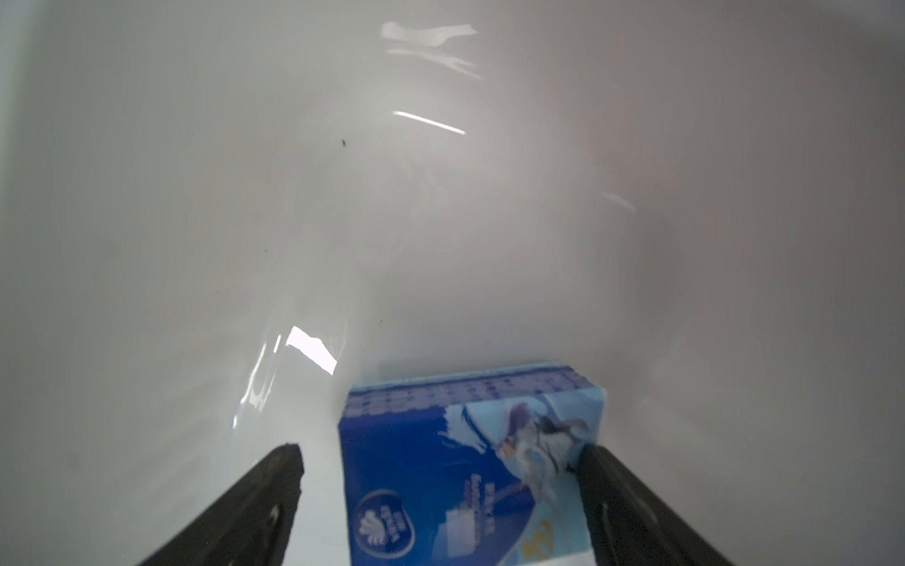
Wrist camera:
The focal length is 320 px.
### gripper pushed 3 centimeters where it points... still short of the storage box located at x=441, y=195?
Yes.

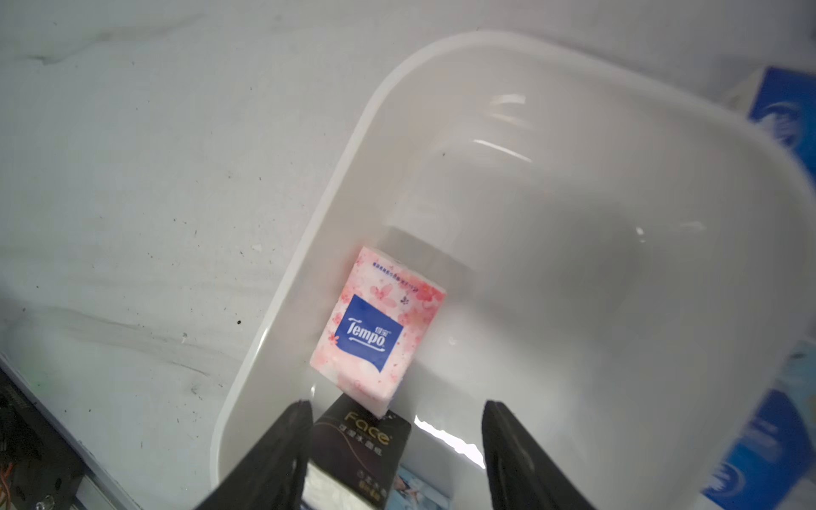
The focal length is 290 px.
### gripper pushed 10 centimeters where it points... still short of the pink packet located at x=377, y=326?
No.

